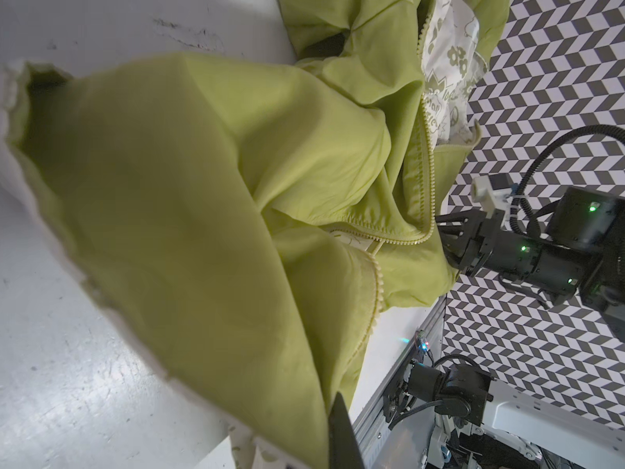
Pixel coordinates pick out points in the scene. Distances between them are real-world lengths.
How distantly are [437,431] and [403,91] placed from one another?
0.882 m

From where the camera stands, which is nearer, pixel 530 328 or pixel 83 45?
pixel 83 45

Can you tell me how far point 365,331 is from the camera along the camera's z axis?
0.106m

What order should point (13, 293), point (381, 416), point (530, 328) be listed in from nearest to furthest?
point (13, 293) < point (381, 416) < point (530, 328)

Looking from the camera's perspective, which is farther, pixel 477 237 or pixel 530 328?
pixel 530 328

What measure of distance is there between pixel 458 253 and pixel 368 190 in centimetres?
18.9

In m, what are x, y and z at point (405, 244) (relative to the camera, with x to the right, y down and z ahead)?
(0.078, 0.008, 0.220)

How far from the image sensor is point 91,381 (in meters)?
0.135

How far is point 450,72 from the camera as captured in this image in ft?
0.906

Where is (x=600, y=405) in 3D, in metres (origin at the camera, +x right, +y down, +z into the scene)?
(0.693, 0.383, 0.598)

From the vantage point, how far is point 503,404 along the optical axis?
387 mm

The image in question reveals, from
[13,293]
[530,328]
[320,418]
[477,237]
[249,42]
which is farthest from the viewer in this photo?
[530,328]

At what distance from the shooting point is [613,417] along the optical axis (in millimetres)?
588

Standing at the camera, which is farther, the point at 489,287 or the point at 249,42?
the point at 489,287

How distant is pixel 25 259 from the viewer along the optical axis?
11.5 cm

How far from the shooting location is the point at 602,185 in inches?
20.89

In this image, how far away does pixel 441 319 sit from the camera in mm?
739

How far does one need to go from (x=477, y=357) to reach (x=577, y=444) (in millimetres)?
452

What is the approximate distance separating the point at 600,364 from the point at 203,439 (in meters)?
0.856

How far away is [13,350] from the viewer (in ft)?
0.367

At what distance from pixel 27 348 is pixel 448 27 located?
37.6cm

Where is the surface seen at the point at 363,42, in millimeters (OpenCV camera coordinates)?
(36, -126, 193)

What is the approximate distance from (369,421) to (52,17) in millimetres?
534
